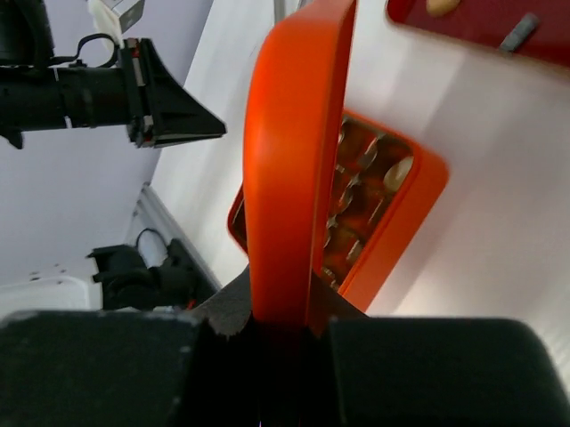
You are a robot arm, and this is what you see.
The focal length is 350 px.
- Find the depth of the lid near [294, 151]. Answer in a sentence.
- The camera is 53 mm from the lid near [294, 151].
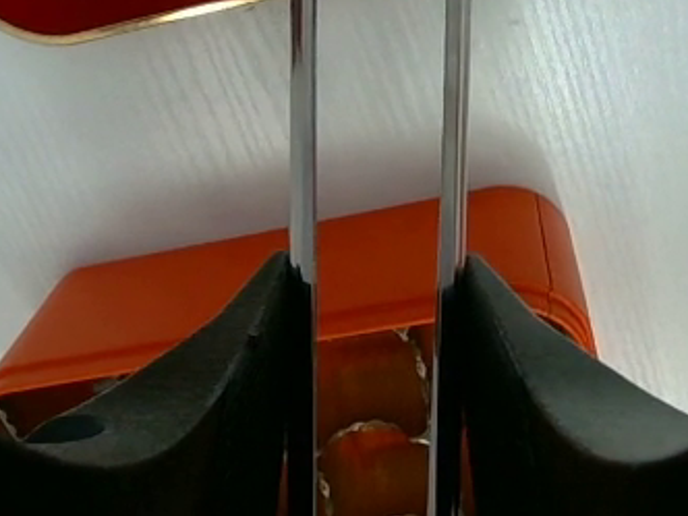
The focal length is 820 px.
- Find the depth of the spot at [664, 46]. Answer in a sentence.
- The camera is 219 mm from the spot at [664, 46].
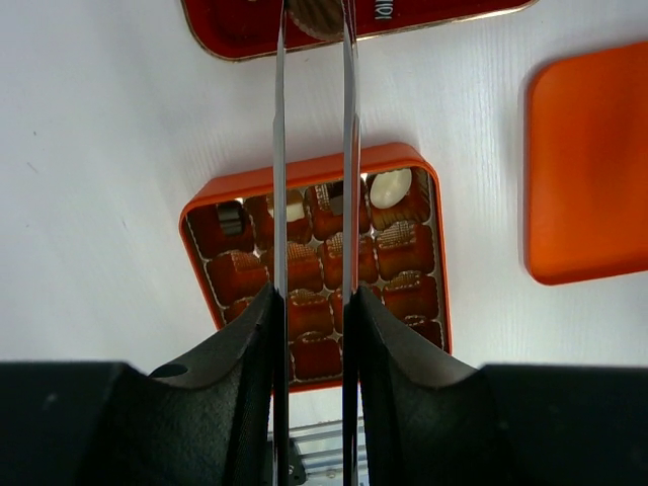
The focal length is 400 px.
- Find the depth of the brown round chocolate near [316, 15]. Answer in a sentence.
- The camera is 189 mm from the brown round chocolate near [316, 15].
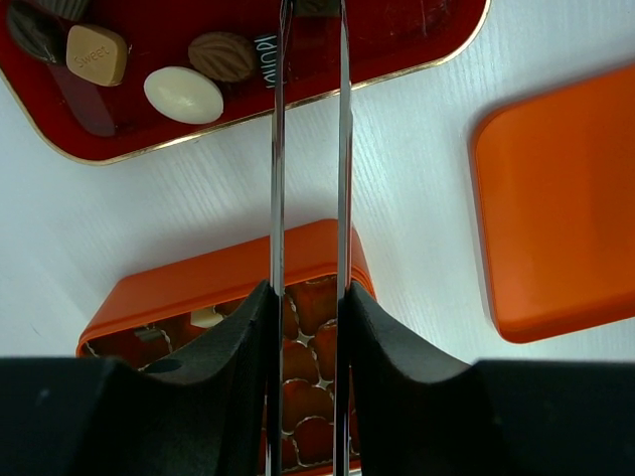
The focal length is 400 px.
- Find the depth of the red tray near [418, 38]. Answer in a sentence.
- The camera is 206 mm from the red tray near [418, 38].
